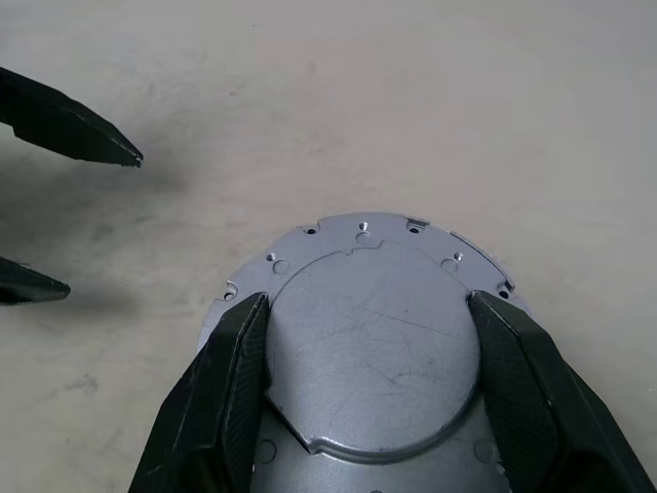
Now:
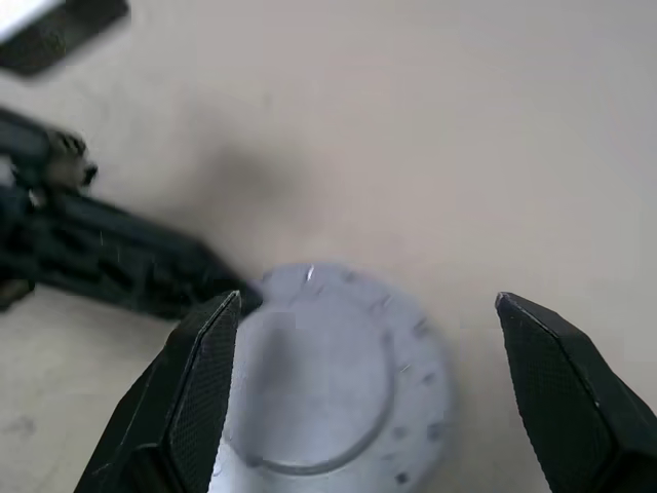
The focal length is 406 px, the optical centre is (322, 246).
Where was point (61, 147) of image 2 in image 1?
moved
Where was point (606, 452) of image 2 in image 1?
on the gripper
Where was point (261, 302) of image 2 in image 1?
moved
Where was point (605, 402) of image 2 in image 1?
on the gripper
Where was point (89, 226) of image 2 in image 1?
moved
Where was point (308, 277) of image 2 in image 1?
moved
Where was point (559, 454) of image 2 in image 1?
on the gripper
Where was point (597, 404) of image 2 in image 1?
on the gripper
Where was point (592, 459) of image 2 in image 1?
on the gripper
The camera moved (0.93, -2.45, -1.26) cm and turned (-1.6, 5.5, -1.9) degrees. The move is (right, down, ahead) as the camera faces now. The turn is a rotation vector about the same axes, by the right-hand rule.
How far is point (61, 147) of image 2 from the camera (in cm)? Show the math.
Match in image 1: it moved, so can't triangulate
Estimated depth ≈ 12.6 cm
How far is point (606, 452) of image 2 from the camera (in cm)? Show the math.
Match in image 1: it moves with the camera, so can't triangulate
Estimated depth ≈ 6.1 cm
